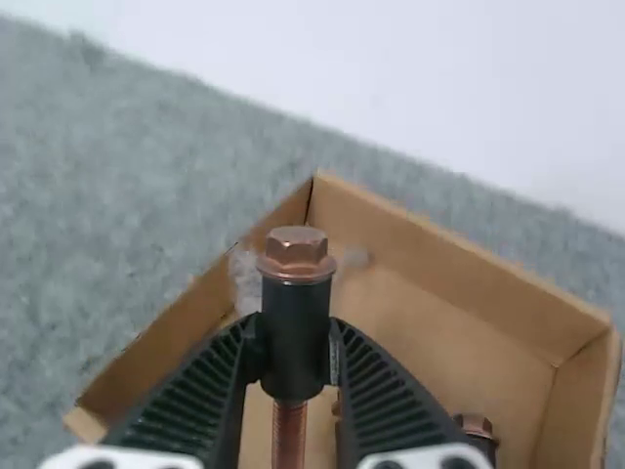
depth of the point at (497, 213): 13.5 inches
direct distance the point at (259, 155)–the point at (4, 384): 8.9 inches
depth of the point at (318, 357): 4.8 inches
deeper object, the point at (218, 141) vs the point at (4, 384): The point at (218, 141)
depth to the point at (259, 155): 14.1 inches
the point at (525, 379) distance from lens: 9.4 inches
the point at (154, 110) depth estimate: 15.0 inches
